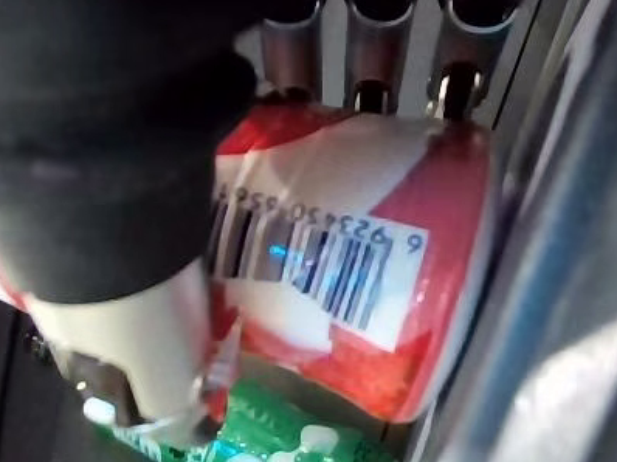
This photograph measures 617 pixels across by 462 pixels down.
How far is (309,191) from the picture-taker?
95mm

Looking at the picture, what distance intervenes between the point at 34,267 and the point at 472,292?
2.79 inches

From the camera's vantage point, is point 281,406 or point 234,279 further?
point 281,406

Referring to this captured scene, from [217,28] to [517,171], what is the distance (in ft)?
0.224

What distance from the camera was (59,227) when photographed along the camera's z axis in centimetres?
6.0

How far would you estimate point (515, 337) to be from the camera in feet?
0.257

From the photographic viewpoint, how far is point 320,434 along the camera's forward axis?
0.244 metres

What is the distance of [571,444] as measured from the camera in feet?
0.223

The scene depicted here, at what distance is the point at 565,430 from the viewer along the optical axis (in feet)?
0.227

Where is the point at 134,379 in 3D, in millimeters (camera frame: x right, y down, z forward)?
(-31, 26, 85)

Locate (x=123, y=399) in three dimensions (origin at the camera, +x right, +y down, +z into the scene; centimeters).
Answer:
(-3.4, 3.1, 8.7)

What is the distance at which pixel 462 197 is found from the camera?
3.45 inches

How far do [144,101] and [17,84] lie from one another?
13 mm

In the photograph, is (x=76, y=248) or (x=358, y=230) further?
(x=358, y=230)

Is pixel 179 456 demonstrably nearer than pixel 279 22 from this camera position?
No

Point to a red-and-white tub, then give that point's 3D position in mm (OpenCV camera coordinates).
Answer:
(335, 259), at (5, 5, 91)

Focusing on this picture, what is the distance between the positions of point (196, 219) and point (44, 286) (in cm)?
2.4

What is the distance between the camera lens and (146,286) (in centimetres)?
7.2
